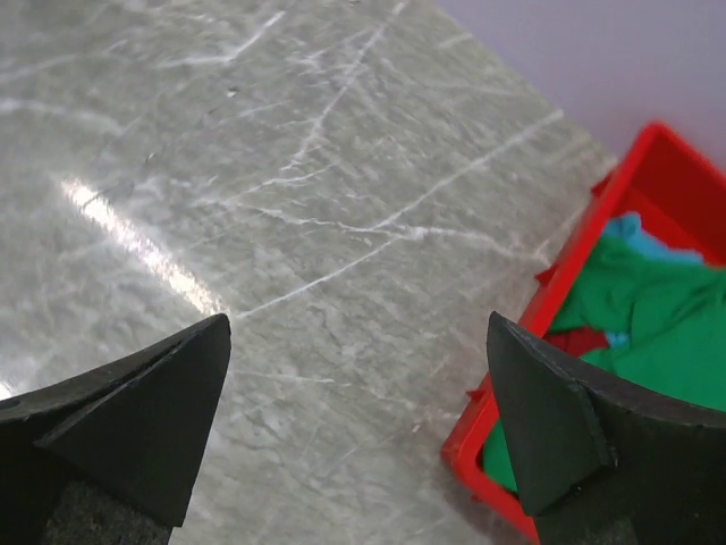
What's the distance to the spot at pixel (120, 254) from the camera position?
0.367 m
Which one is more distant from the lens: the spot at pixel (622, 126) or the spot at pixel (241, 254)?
The spot at pixel (622, 126)
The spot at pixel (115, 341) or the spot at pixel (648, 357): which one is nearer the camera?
The spot at pixel (115, 341)
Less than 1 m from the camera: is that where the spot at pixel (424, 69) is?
Yes
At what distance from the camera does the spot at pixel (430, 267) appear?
0.440 m
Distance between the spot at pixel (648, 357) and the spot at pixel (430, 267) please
0.213 m
